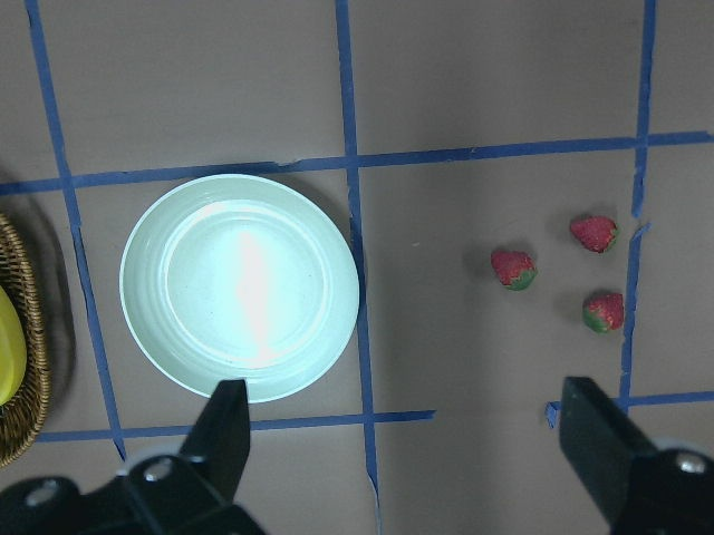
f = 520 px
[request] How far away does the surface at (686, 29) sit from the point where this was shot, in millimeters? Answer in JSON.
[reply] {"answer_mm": 408}
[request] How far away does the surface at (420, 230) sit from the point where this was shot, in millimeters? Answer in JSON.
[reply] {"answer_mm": 446}
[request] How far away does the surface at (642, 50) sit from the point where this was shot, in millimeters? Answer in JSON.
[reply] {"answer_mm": 412}
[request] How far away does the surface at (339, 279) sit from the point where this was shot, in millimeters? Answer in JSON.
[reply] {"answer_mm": 441}
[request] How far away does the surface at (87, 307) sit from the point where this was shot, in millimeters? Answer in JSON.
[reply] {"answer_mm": 461}
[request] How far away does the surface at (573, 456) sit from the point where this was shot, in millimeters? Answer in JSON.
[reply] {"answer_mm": 137}
